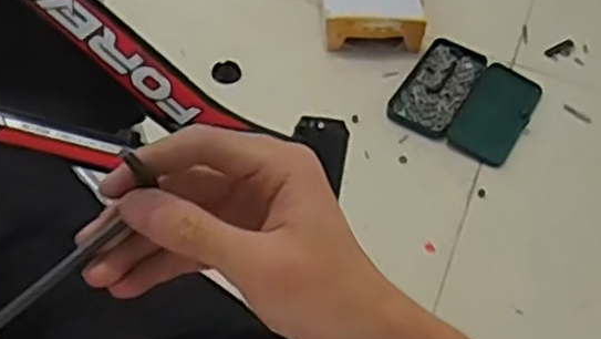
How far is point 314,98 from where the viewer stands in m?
1.460

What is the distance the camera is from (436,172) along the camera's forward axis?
1.352m

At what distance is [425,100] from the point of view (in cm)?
145.3

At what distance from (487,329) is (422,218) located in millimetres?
217

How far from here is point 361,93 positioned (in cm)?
145.6

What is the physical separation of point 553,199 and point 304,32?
58.8 centimetres

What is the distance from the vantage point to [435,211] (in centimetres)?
129.0

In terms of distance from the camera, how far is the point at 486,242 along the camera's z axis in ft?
4.117

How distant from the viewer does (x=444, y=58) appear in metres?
1.502

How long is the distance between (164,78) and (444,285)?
25.37 inches

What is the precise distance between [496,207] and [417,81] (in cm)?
31.9

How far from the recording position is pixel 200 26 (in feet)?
5.138

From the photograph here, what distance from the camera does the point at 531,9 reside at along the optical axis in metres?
1.668

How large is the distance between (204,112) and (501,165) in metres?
0.744

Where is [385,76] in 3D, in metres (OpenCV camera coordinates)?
(0.168, -0.177, 1.483)

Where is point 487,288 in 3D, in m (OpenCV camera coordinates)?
(0.305, 0.193, 1.213)

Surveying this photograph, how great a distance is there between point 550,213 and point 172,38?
79.6cm

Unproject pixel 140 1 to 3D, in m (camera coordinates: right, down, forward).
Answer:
(-0.314, -0.332, 1.596)
